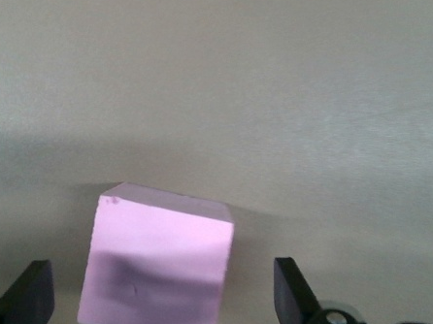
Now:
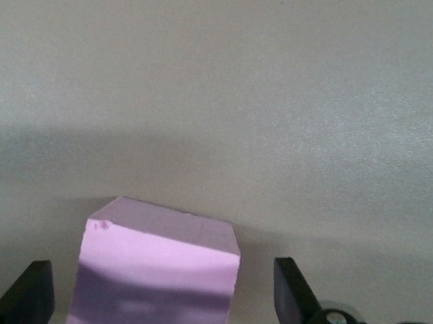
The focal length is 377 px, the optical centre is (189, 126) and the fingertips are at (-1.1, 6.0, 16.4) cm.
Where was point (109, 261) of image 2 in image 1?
[119, 232]
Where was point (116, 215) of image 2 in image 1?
[124, 194]
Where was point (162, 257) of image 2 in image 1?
[166, 227]
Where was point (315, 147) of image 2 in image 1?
[303, 138]
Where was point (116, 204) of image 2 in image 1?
[123, 186]
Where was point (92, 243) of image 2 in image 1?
[105, 215]
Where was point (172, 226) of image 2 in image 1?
[173, 203]
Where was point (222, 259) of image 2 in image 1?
[217, 227]
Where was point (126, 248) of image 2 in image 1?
[134, 220]
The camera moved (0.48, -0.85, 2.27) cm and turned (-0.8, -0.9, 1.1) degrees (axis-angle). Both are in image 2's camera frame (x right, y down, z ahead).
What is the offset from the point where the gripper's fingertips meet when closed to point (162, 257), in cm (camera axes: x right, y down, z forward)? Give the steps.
Same point in image 1: (166, 227)
Lens distortion: small
Without the rotation = (166, 227) rotated by (0.8, 0.9, -1.1) degrees = (174, 222)
Disparity in y = 222 - 257 = -35 px
Pixels from centre = 222 - 126 = 96 px
Depth = (focal length · move down - pixels from centre · move ahead) / disparity = (377 · (-0.85) - 96 · 2.27) / (-35) = (-320.45 - 217.92) / (-35) = -538.37 / (-35) = 15.4 cm
Right of the camera = (x - centre x) · depth / focal length = (162 - 189) · 15.4 / 377 = -1.1 cm
Down from the camera = (y - centre y) · depth / focal length = (257 - 126) · 15.4 / 377 = 5.4 cm
Offset = (right, down, depth) - fingertips = (-1.1, 5.4, 15.4) - (-1.1, 6.0, 16.4) = (0.0, -0.6, -1.0) cm
Between the fingers? yes
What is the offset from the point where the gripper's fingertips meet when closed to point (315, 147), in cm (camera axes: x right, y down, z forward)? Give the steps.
Same point in image 1: (303, 138)
Lens distortion: small
Without the rotation = (303, 138) rotated by (0.8, 0.9, -1.1) degrees = (310, 131)
Disparity in y = 131 - 147 = -16 px
Pixels from centre = 131 - 126 = 5 px
Depth = (focal length · move down - pixels from centre · move ahead) / disparity = (377 · (-0.85) - 5 · 2.27) / (-16) = (-320.45 - 11.35) / (-16) = -331.8 / (-16) = 20.7 cm
Right of the camera = (x - centre x) · depth / focal length = (315 - 189) · 20.7 / 377 = 6.9 cm
Down from the camera = (y - centre y) · depth / focal length = (147 - 126) · 20.7 / 377 = 1.2 cm
Offset = (right, down, depth) - fingertips = (6.9, 1.2, 20.7) - (-1.1, 6.0, 16.4) = (8.0, -4.8, 4.3) cm
Between the fingers? no
